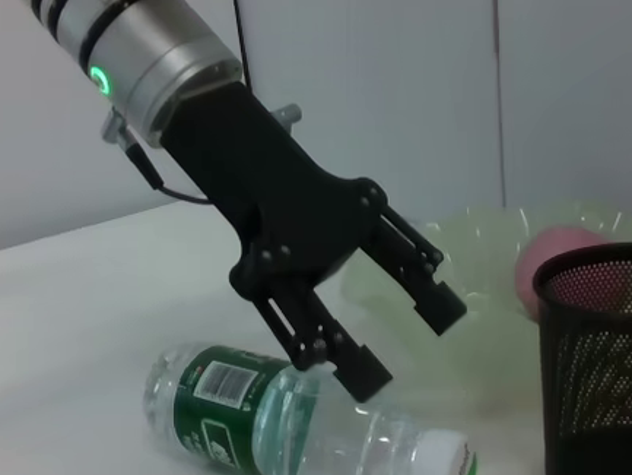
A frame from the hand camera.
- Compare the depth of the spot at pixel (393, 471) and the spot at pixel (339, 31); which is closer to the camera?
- The spot at pixel (393, 471)
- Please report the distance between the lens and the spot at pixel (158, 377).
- 0.474 m
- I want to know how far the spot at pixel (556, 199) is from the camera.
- 0.657 m
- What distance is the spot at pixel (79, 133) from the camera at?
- 0.937 m
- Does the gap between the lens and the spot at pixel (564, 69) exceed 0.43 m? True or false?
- True
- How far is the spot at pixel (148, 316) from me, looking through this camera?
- 0.683 m
